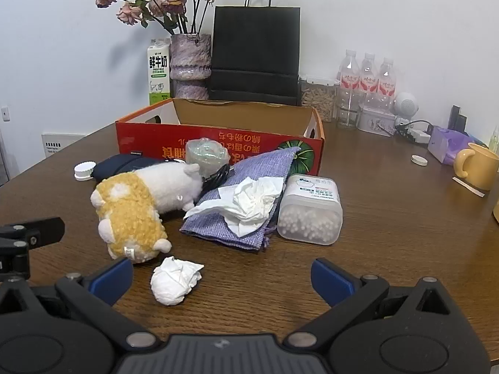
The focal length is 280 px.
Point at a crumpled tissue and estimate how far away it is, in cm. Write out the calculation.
Location: (174, 280)
Opposite edges: (151, 276), (193, 287)
Apparent size = sqrt((193 - 151)^2 + (287 - 276)^2) = 43 px
Actual size: about 3.5 cm
Depth = focal length * actual size / apparent size = 280 * 3.5 / 43 = 22.8 cm
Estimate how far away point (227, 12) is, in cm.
68.0
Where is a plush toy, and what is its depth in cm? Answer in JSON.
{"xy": [140, 210], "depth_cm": 24.1}
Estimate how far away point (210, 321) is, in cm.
19.9
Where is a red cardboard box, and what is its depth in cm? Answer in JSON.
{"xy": [139, 139], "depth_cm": 43.1}
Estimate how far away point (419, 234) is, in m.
0.286
